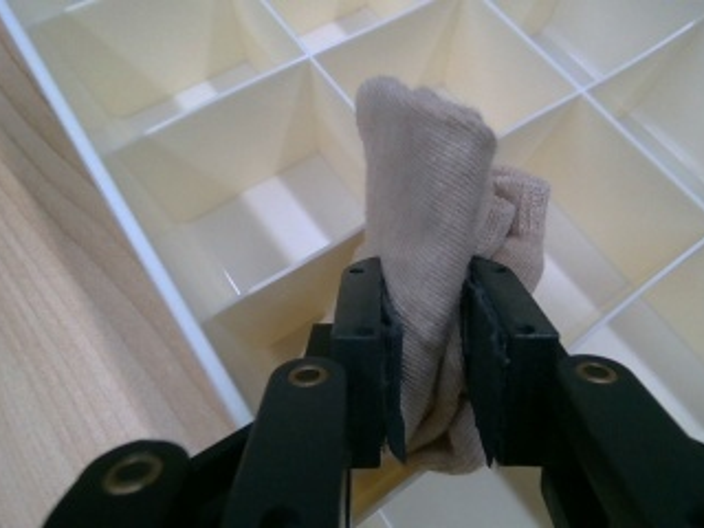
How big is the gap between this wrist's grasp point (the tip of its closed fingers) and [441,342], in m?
0.03

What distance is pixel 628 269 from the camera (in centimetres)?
16.5

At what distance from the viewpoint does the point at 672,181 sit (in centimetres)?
13.2

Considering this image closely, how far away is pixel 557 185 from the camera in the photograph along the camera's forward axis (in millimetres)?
175

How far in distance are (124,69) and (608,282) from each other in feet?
0.64

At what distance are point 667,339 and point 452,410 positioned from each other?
112 mm

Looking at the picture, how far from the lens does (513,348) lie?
0.231 ft

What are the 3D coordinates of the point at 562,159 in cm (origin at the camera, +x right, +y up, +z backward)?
(7.5, 3.7, -16.5)

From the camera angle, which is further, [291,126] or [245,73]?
[245,73]

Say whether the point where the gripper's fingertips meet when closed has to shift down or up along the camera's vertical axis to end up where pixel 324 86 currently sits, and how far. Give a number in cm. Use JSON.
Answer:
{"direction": "up", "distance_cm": 6.2}

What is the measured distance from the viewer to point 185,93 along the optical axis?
203 mm

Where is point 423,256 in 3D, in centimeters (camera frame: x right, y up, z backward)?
(1.3, 0.1, -8.6)

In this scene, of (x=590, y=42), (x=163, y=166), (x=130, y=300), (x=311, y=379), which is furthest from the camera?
(x=590, y=42)

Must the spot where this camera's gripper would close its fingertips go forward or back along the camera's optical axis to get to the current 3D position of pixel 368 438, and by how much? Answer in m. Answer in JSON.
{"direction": "back", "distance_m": 0.035}

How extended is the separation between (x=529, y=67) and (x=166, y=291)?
13.5 cm

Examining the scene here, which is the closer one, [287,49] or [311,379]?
[311,379]

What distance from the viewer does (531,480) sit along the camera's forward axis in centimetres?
14.3

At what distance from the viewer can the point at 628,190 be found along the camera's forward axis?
0.15 m

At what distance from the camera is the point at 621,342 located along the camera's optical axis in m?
0.16

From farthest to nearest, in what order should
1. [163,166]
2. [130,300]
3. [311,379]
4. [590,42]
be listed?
[590,42]
[130,300]
[163,166]
[311,379]

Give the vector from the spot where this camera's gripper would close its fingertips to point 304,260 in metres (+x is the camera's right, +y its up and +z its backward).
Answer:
(-0.028, 0.007, -0.012)

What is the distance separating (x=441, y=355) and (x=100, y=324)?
0.13 meters

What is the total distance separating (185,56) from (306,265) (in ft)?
0.39

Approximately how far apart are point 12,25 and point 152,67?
75 millimetres

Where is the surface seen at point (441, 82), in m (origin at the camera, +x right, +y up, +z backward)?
(0.038, 0.077, -0.200)

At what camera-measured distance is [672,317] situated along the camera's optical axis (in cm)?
15.8

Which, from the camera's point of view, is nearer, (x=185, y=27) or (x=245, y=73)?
(x=185, y=27)
